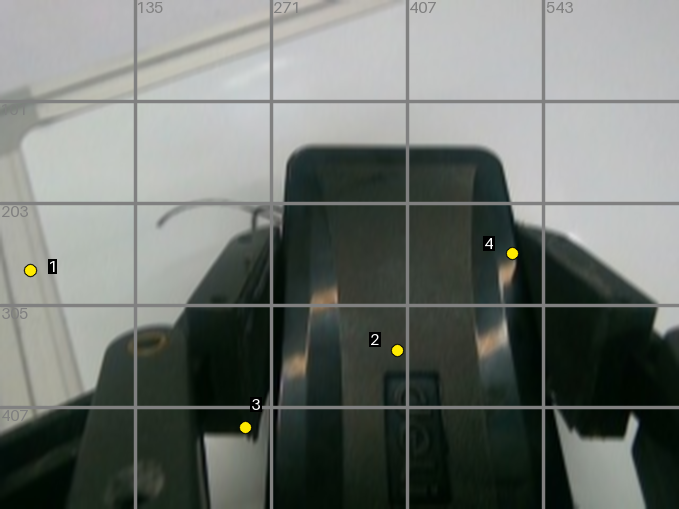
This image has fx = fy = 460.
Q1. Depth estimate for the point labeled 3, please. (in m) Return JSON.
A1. {"answer_m": 0.072}

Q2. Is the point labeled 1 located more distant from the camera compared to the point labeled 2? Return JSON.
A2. {"answer": true}

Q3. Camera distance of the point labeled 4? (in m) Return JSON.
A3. {"answer_m": 0.087}

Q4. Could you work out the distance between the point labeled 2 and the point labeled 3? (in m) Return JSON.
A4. {"answer_m": 0.027}

